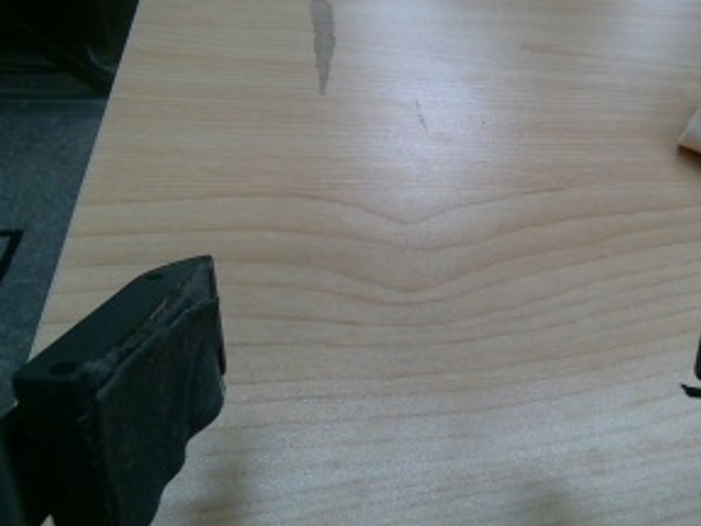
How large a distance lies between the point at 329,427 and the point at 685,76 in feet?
0.740

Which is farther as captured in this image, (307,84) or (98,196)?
(307,84)

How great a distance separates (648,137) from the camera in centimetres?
19.1

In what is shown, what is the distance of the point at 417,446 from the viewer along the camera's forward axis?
11.0cm

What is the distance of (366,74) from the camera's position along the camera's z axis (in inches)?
7.93

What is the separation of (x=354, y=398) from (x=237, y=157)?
0.283 feet

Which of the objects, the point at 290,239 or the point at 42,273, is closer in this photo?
the point at 290,239

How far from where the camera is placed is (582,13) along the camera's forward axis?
25.4cm

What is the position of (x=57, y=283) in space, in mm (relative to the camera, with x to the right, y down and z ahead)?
(-69, 5, 131)

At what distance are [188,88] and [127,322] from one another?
0.440 feet

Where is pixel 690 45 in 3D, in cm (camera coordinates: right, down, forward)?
(16.8, -10.8, 24.5)

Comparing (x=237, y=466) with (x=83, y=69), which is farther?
(x=83, y=69)

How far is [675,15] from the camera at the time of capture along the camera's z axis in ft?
0.871

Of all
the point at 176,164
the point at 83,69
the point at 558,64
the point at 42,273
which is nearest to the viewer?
the point at 176,164

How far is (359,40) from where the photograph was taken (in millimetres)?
217

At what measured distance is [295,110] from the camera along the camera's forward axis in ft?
0.600

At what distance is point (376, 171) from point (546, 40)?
5.04 inches

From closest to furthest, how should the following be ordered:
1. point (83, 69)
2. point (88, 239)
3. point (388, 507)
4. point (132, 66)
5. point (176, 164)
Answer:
point (388, 507) < point (88, 239) < point (176, 164) < point (132, 66) < point (83, 69)

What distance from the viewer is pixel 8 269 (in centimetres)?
89.8

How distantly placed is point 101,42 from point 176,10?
39.43 inches

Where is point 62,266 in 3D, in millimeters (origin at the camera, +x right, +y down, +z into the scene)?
(-69, 1, 135)

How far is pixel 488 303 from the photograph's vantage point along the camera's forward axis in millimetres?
136

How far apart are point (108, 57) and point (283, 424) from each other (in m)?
1.168
